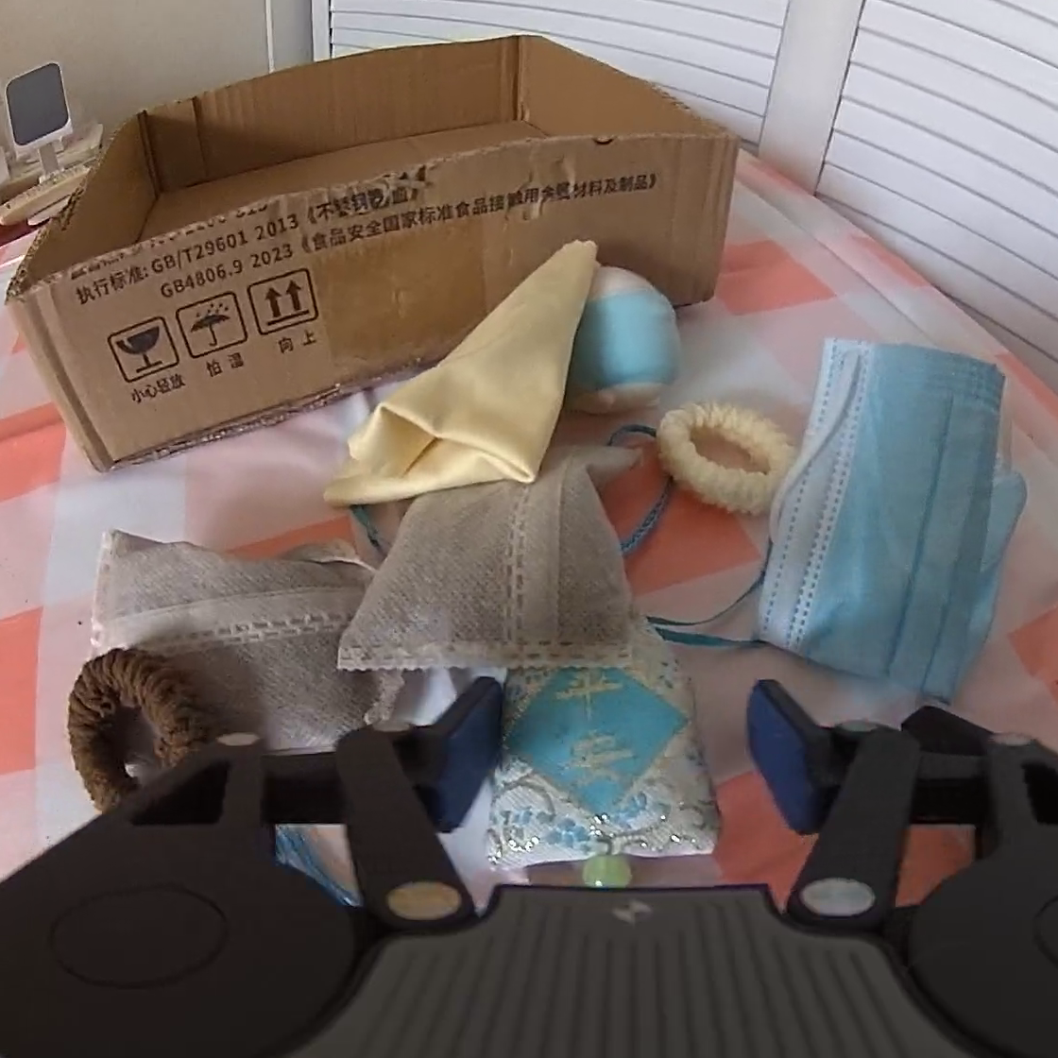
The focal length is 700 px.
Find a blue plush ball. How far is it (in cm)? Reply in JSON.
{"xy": [630, 337], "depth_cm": 20.4}
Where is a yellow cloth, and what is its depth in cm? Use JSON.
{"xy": [479, 403], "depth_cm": 16.9}
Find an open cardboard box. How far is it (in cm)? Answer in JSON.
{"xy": [375, 224], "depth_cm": 18.2}
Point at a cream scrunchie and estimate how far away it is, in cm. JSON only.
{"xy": [725, 455], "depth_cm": 22.1}
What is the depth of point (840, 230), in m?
0.35
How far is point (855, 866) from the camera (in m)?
0.06
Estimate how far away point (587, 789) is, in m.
0.13
